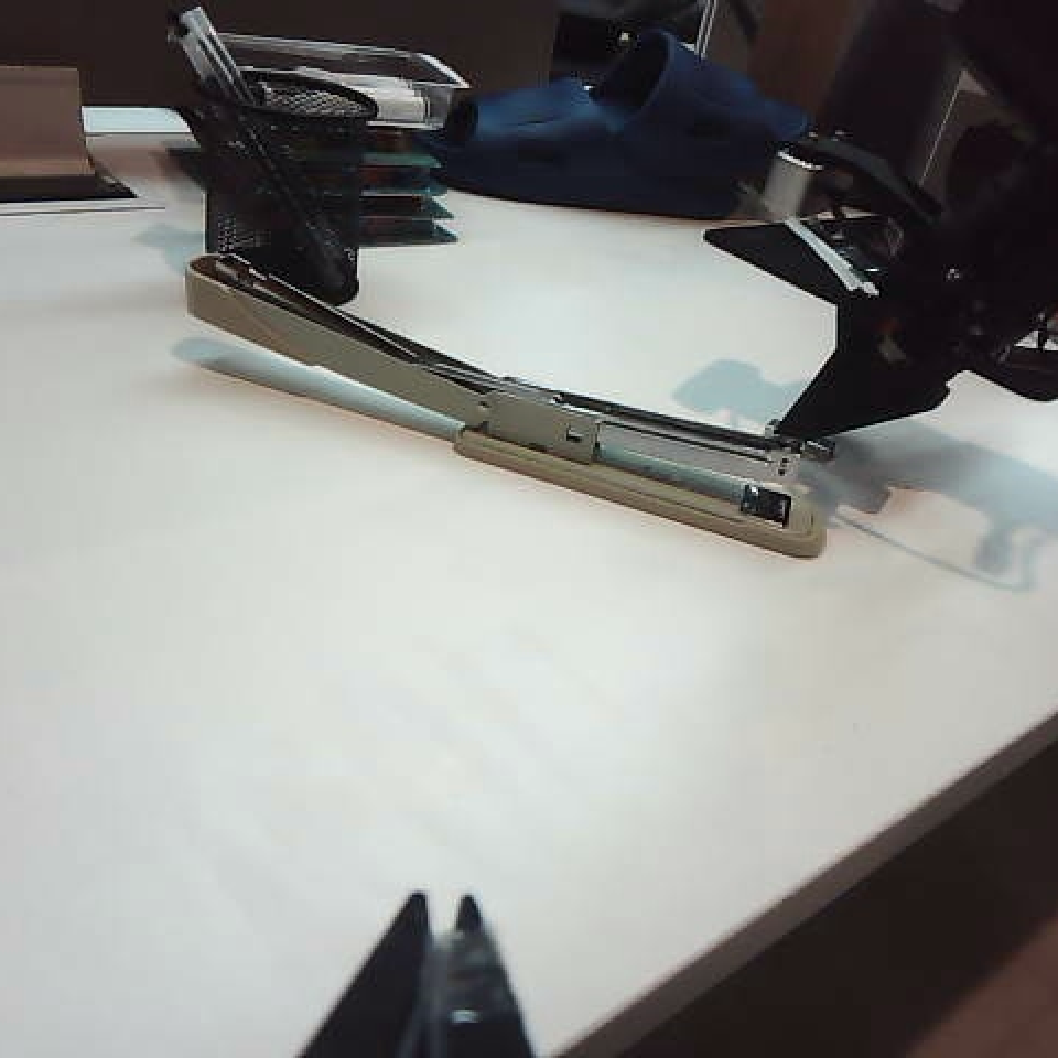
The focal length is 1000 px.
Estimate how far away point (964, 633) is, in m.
0.387
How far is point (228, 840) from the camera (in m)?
0.256
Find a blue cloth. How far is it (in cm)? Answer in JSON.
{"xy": [629, 133], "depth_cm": 74.7}
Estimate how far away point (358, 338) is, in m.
0.441
